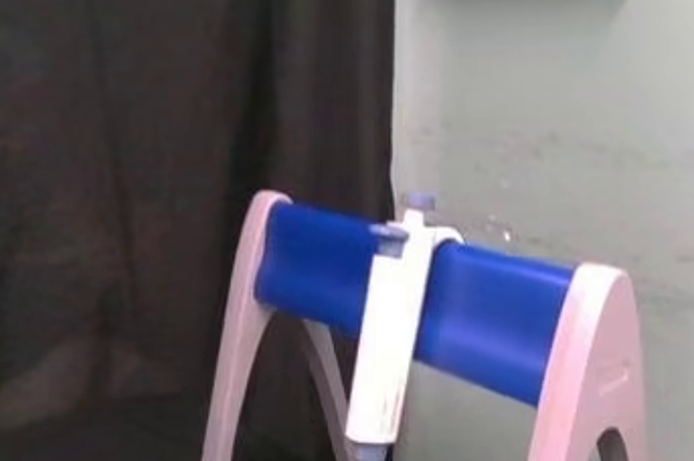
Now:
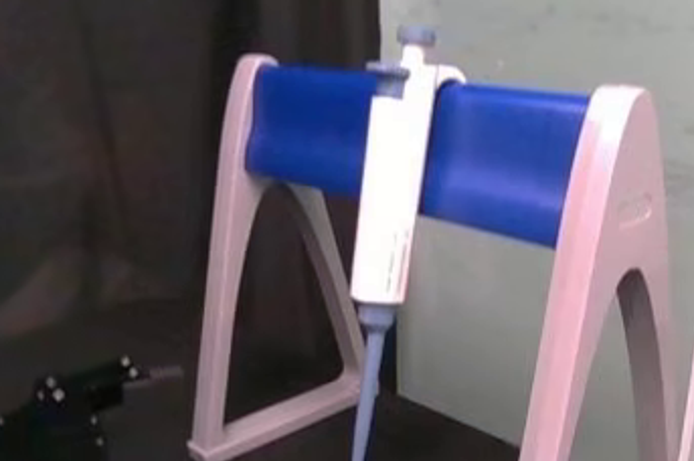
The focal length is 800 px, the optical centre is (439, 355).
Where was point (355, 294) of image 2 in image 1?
[350, 432]
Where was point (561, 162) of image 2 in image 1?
[545, 327]
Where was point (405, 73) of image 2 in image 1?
[405, 236]
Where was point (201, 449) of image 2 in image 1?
out of view
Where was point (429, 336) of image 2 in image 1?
[427, 434]
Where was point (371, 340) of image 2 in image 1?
out of view
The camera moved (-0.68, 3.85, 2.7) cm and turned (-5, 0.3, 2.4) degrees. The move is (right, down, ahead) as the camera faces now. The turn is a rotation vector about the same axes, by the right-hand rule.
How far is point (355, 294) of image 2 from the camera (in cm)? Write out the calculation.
Same point in image 1: (350, 432)
Lens distortion: small
Corrected for the turn = (350, 432) rotated by (5, -0.3, -2.4) degrees = (348, 366)
Disparity in y = 366 - 294 = 72 px
Pixels from centre = 366 - 355 = 11 px
Depth = (focal length × move down - pixels from centre × move ahead) / disparity = (800 × 3.85 - 11 × 2.7) / 72 = (3080 - 29.7) / 72 = 3050.3 / 72 = 42.4 cm
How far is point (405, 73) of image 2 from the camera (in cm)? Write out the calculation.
Same point in image 1: (405, 236)
Lens distortion: small
Corrected for the turn = (405, 236) rotated by (5, -0.3, -2.4) degrees = (394, 165)
Disparity in y = 165 - 73 = 92 px
Pixels from centre = 165 - 355 = -190 px
Depth = (focal length × move down - pixels from centre × move ahead) / disparity = (800 × 3.85 - (-190) × 2.7) / 92 = (3080 - (-513)) / 92 = 3593 / 92 = 39.1 cm
